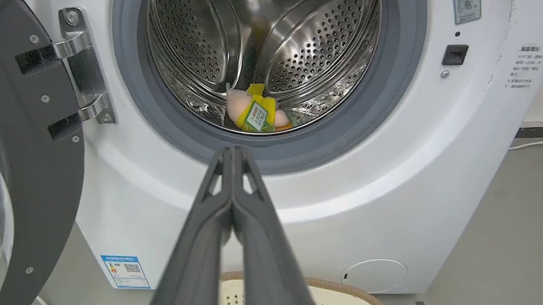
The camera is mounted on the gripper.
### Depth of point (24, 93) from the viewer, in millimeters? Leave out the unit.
247

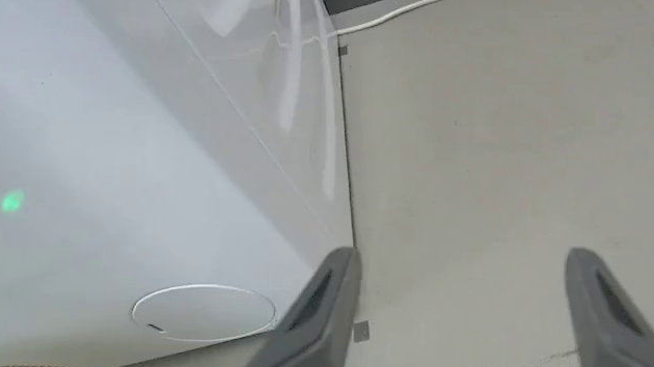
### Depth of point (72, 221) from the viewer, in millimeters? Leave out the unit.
358

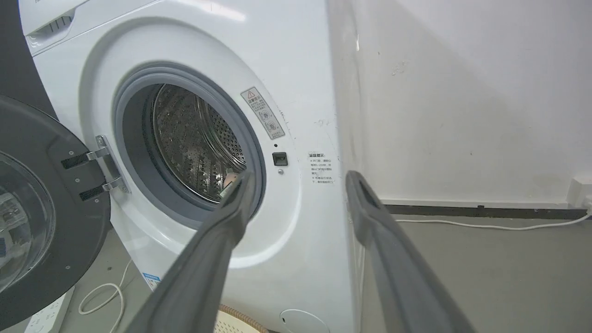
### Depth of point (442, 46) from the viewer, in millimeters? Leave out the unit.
631

